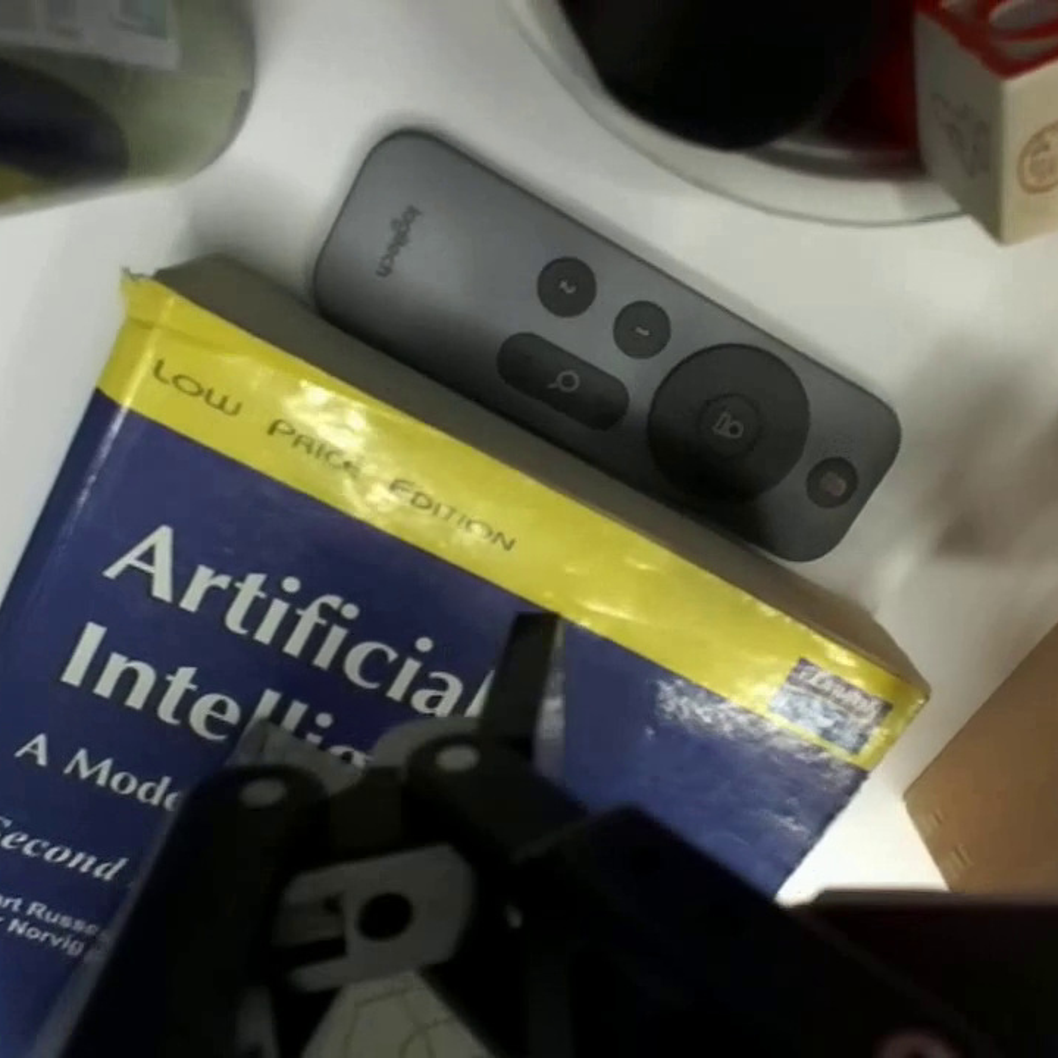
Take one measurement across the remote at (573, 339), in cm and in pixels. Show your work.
Real span ≈ 13.9 cm
Edges: (344, 206), (862, 506)
Span in the image = √((862 - 344)² + (506 - 206)²) = 599 px
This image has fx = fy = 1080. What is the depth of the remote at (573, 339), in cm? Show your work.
Distance from the camera = focal length × real span / span in the image = 1080 × 13.9 / 599 = 25.1 cm
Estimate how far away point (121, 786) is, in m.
0.234
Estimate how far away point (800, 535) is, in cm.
26.9
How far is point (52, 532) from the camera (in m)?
0.211
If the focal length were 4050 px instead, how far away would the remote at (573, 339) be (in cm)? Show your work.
Distance from the camera = focal length × real span / span in the image = 4050 × 13.9 / 599 = 94.0 cm
